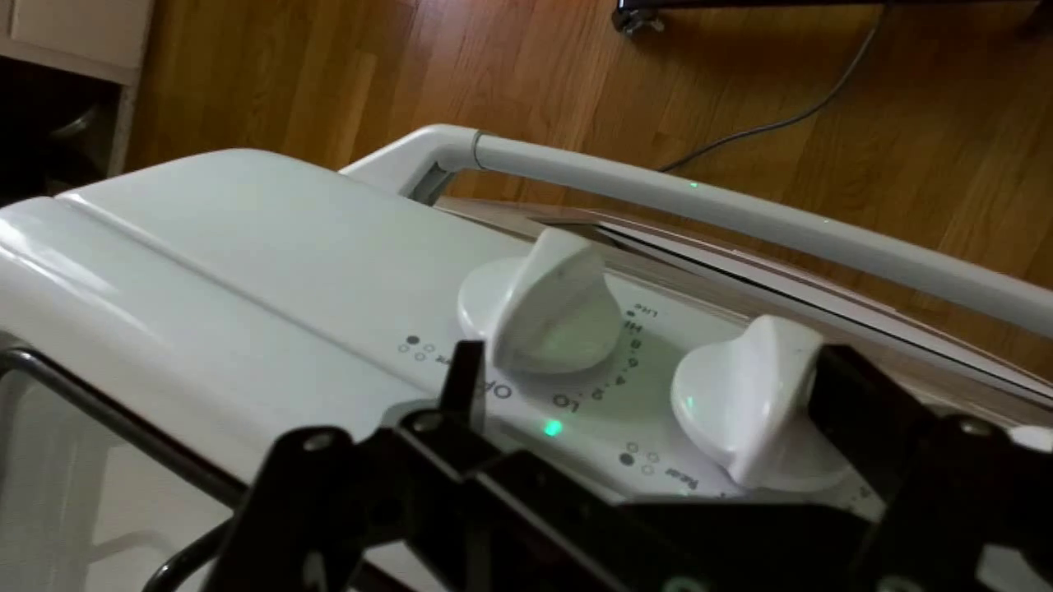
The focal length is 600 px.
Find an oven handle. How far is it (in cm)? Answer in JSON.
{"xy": [415, 165], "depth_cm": 29.9}
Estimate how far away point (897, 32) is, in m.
0.891
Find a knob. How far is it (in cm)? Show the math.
Position in the image: (744, 376)
Endpoints: (681, 426), (808, 399)
Span in pixels = √((808 - 681)² + (426 - 399)²) = 130 px
True span ≈ 3.2 cm
Depth = focal length · true span / span in pixels = 600 · 3.2 / 130 = 14.8 cm
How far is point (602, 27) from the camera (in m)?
1.039
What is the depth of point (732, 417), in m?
0.153
